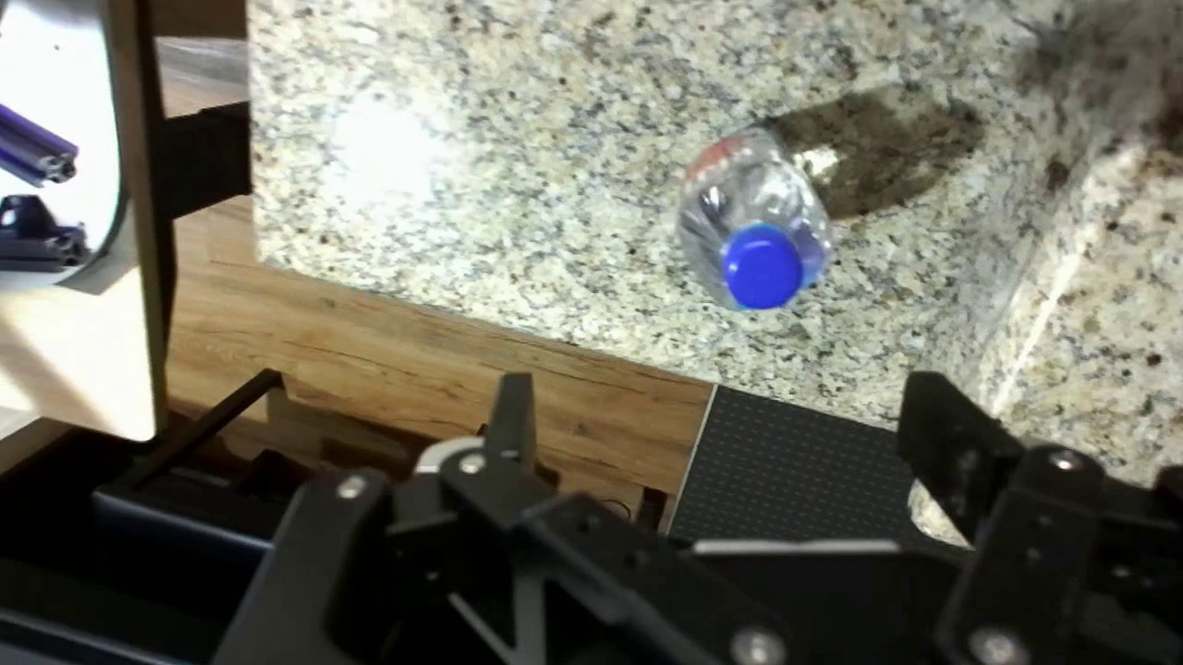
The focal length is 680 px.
What would you say the width of the cap seen at 762,261 is?
3.0cm.
